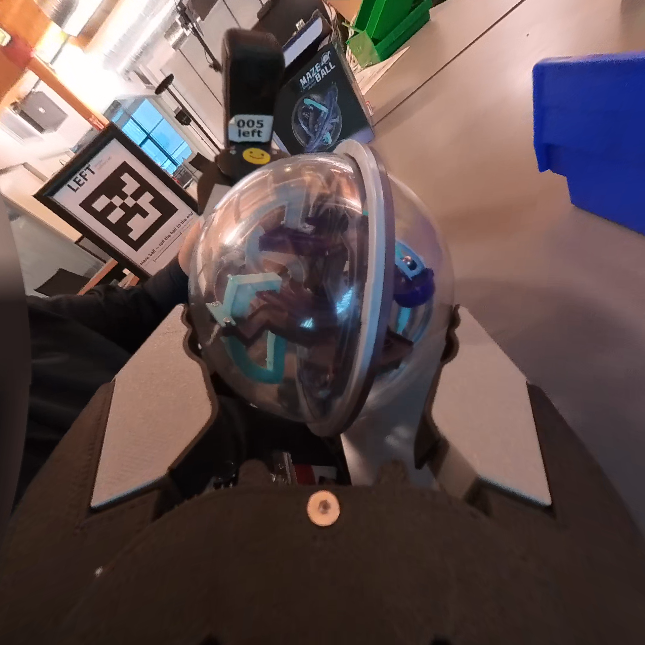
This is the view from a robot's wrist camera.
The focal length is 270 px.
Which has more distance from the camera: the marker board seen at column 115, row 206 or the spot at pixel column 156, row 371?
the marker board seen at column 115, row 206
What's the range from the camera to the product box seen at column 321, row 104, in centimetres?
50.3 centimetres
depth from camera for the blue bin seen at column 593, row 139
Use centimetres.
14.7 centimetres
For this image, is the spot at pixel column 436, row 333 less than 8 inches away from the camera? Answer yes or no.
yes
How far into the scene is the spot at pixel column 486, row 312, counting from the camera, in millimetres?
191 millimetres
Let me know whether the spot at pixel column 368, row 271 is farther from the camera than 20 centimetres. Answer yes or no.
no
